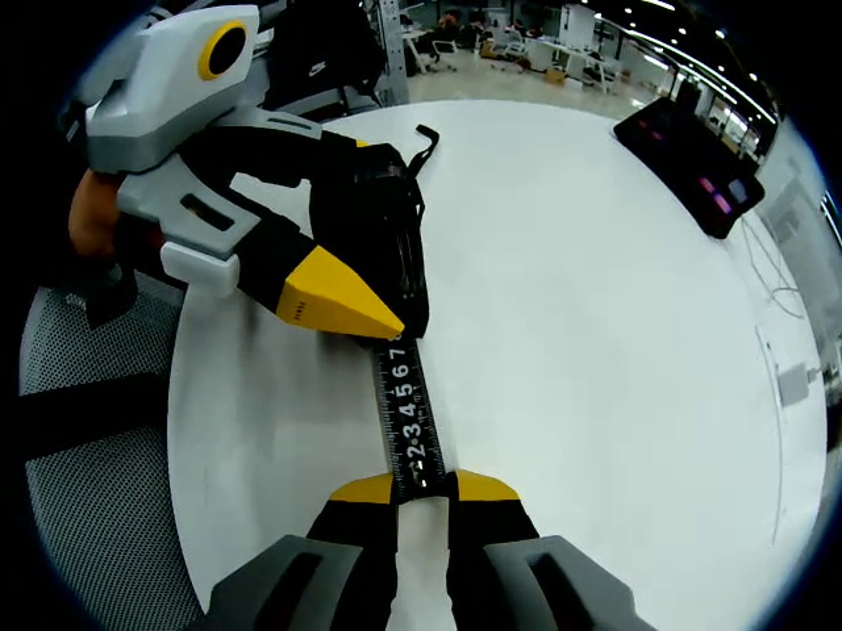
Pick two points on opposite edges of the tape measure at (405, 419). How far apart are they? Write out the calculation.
Actual size ~ 2.1 cm
Edge pixels: (383, 423), (432, 415)
Size in pixels = sqrt((432 - 383)**2 + (423 - 415)**2) = 50 px
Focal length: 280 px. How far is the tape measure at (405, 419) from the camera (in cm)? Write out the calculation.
Distance = focal length * actual size / size in pixels = 280 * 2.1 / 50 = 11.8 cm
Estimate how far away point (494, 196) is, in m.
0.20
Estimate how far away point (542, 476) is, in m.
0.12
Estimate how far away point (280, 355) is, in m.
0.16
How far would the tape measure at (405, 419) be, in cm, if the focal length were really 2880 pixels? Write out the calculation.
Distance = focal length * actual size / size in pixels = 2880 * 2.1 / 50 = 121.0 cm
